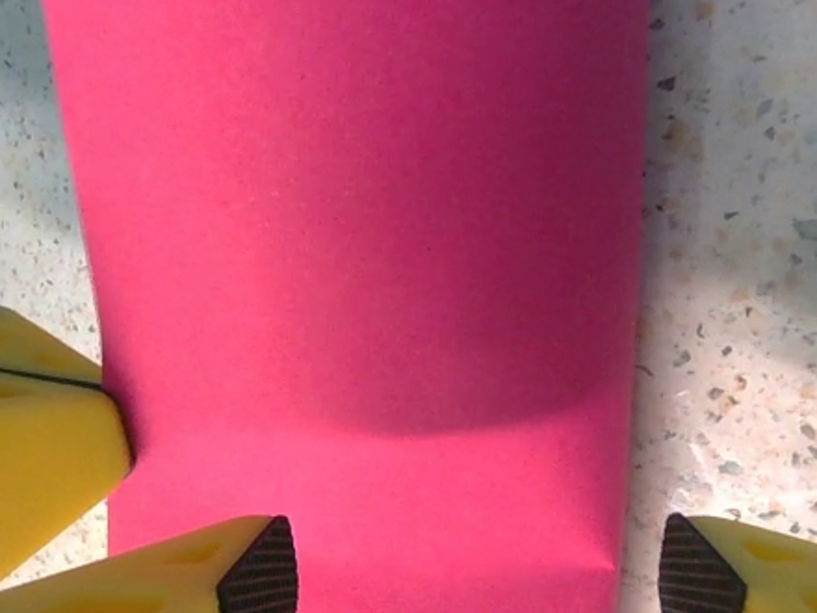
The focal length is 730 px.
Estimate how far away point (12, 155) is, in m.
0.230
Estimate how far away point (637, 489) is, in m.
0.136
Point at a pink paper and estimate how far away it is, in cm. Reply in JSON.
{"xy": [350, 51], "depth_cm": 9.9}
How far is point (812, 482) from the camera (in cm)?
11.9
